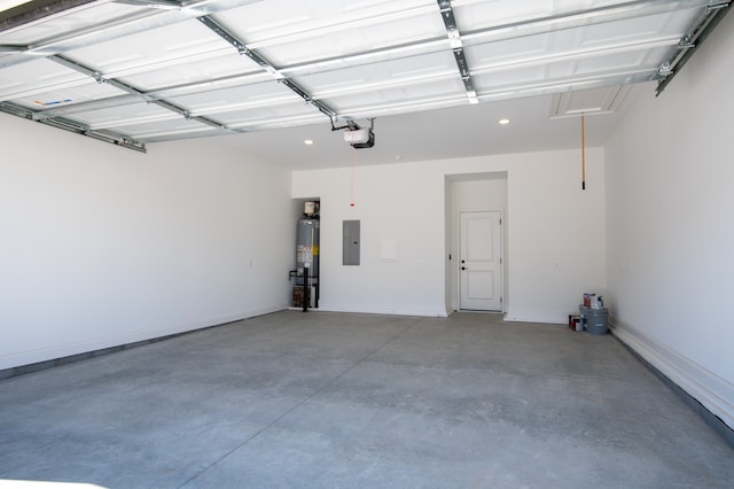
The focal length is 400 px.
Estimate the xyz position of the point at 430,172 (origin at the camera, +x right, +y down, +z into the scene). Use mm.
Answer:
(1237, -1394, 7816)

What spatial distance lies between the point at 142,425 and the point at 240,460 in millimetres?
970

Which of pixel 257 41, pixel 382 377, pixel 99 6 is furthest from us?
pixel 382 377

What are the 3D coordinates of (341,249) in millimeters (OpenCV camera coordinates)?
(-546, 109, 8508)

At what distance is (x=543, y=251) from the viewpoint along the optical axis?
279 inches

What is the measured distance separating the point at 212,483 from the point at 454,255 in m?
7.04

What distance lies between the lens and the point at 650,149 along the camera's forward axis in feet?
14.3

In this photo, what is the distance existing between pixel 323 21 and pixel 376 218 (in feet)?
19.1

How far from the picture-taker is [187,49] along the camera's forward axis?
2.86 m

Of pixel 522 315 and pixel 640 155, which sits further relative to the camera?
pixel 522 315

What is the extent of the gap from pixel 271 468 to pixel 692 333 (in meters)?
3.49

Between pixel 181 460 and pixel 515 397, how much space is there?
2551 mm

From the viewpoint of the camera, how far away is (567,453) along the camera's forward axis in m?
2.41

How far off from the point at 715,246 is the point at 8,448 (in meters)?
4.94

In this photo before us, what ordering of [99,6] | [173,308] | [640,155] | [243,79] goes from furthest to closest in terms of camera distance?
[173,308]
[640,155]
[243,79]
[99,6]

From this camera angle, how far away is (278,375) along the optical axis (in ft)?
13.1

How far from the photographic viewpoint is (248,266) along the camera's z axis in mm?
7453

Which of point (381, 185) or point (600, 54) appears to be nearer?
point (600, 54)

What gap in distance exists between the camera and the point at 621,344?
5301 millimetres

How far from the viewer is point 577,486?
207 centimetres

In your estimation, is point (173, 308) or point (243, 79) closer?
point (243, 79)

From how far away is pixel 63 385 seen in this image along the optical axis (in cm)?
374

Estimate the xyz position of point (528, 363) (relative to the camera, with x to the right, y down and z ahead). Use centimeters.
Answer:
(179, 132, 446)
